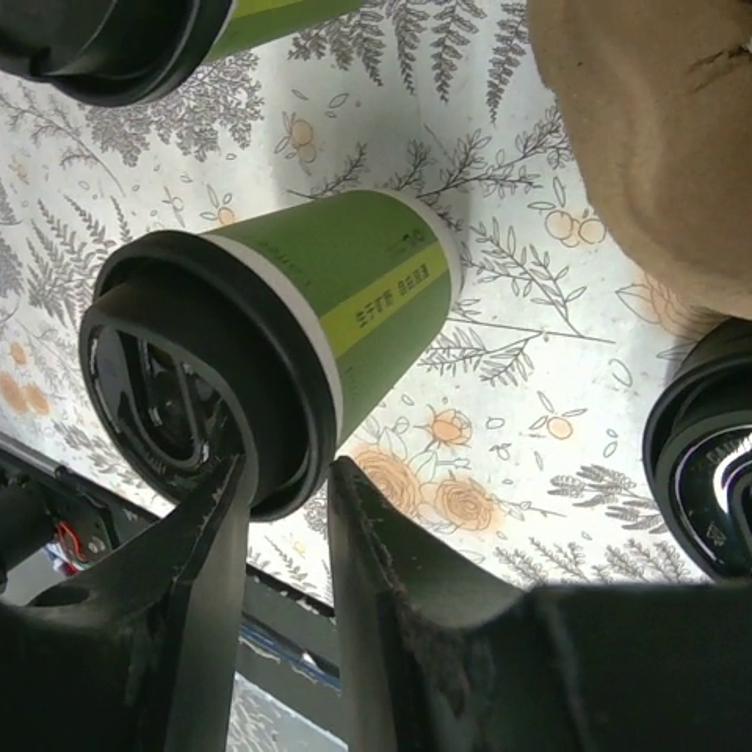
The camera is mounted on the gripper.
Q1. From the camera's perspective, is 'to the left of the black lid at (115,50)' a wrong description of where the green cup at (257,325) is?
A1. Yes

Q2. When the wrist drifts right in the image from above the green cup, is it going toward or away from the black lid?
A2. Away from

